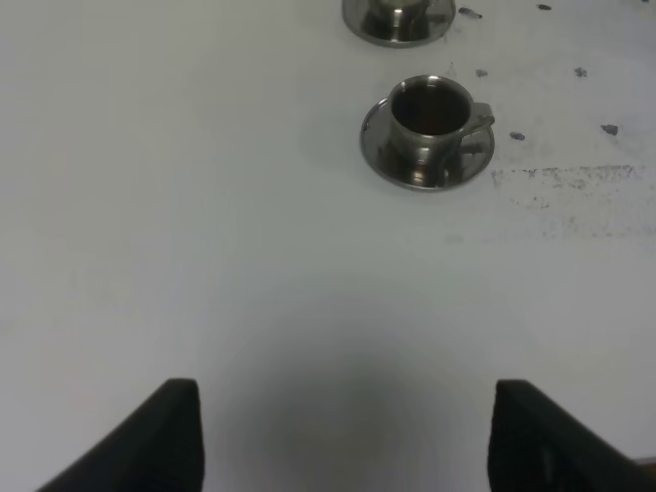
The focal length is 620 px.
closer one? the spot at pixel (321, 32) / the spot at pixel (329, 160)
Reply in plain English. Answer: The spot at pixel (329, 160) is closest.
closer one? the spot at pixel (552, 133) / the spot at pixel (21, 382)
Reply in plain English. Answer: The spot at pixel (21, 382) is closest.
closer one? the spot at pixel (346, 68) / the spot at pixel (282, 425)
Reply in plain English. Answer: The spot at pixel (282, 425) is closest.
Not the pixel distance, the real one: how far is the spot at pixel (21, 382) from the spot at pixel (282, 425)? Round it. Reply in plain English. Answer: Looks like 6 inches.
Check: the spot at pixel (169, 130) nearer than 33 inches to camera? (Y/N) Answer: Y.
